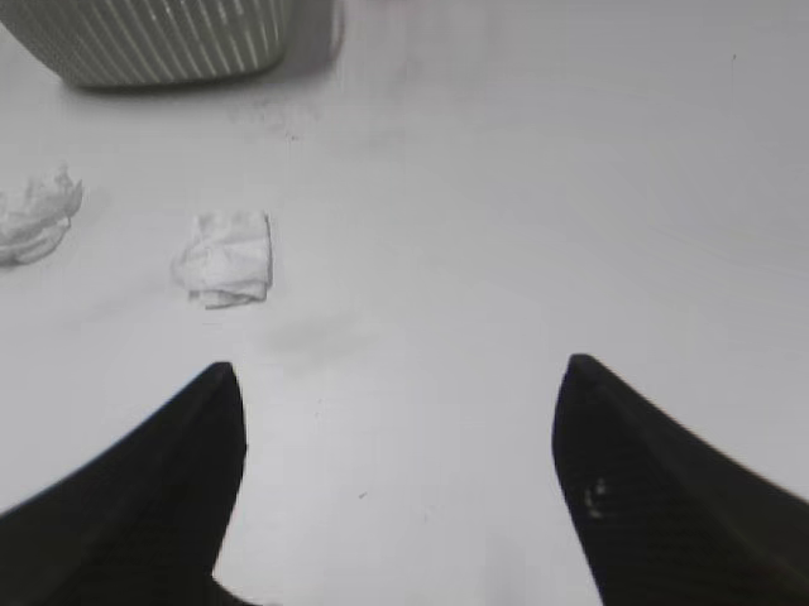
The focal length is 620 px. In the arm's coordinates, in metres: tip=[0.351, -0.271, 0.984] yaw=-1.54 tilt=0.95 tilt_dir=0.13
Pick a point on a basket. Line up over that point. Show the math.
Basket: at (96, 43)
Where the gripper would land: (448, 540)
Offset right in the picture ≈ -0.216 m
Offset up in the picture ≈ 0.307 m
Picture right, in the arm's axes = (cos(yaw), sin(yaw)) = (cos(-1.54), sin(-1.54)) = (0.031, -1.000)
Picture up, in the arm's axes = (-sin(yaw), cos(yaw)) = (1.000, 0.031)
Move = offset right × picture right + offset up × picture up = -0.216 × (0.031, -1.000) + 0.307 × (1.000, 0.031) = (0.300, 0.226) m
New position = tip + move = (0.351, -0.271) + (0.300, 0.226) = (0.651, -0.045) m
Length of the move = √(0.300² + 0.226²) = 0.376 m
Already lined up (within 0.02 m)? 0.376 ≥ 0.02, so no
